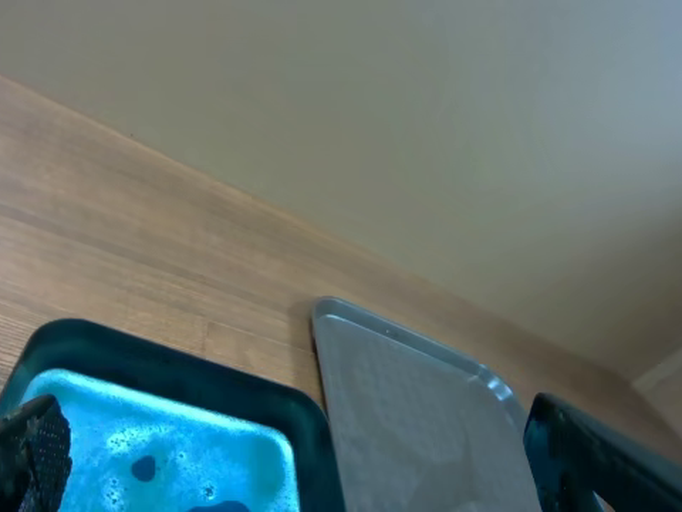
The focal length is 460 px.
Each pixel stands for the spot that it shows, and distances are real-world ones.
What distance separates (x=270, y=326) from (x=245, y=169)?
25.4 cm

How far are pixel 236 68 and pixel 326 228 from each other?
249mm

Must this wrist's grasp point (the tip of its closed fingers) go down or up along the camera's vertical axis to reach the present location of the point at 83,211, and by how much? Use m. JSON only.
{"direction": "up", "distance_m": 0.073}

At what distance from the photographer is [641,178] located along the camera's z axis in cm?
72.2

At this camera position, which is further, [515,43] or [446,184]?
[446,184]

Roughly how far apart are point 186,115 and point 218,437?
0.389m

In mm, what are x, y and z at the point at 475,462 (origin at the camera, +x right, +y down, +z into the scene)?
(124, 192, 440)

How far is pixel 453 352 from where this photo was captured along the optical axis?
57.0 centimetres

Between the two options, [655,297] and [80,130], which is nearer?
[80,130]

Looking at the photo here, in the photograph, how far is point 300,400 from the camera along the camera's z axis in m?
0.307

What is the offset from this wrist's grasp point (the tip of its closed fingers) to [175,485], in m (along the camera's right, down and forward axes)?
(-0.082, 0.093, 0.152)

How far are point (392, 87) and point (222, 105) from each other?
0.678ft

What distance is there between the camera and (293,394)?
1.000 ft

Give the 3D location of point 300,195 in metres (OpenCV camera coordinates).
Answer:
(-0.057, -0.082, 0.629)

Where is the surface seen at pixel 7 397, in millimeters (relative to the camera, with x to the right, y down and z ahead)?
(-168, 71, 216)

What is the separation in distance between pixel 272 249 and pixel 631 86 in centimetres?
50.9

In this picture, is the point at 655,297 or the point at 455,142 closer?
the point at 455,142

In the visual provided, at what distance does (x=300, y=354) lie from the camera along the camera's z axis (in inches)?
16.13

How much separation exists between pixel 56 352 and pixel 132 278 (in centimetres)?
12.0

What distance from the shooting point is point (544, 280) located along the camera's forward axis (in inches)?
31.99

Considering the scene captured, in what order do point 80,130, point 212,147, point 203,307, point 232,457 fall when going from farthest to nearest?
1. point 212,147
2. point 80,130
3. point 203,307
4. point 232,457

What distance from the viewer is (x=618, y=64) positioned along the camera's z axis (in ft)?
1.985

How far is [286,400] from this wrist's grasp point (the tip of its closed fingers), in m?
0.222

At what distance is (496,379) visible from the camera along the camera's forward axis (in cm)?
58.8

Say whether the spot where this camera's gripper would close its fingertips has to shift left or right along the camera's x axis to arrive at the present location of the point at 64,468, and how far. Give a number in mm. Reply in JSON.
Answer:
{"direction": "left", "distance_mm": 48}

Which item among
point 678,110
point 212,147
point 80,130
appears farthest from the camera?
point 678,110

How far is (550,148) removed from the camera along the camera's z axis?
660 millimetres
